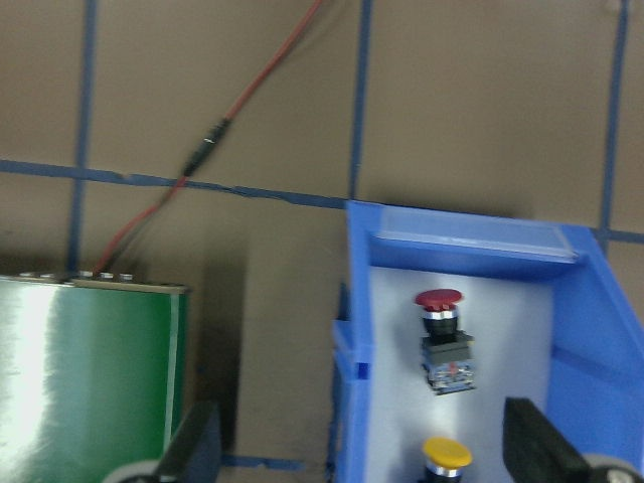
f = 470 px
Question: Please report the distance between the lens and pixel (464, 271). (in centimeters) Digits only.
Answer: 40.1

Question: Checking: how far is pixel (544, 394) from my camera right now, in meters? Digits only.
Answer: 0.409

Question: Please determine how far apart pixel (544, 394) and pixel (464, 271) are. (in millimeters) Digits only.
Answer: 131

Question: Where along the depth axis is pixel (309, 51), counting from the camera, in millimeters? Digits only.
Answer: 415

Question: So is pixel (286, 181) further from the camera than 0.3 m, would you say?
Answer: Yes.

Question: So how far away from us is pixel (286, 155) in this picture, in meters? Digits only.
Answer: 0.415

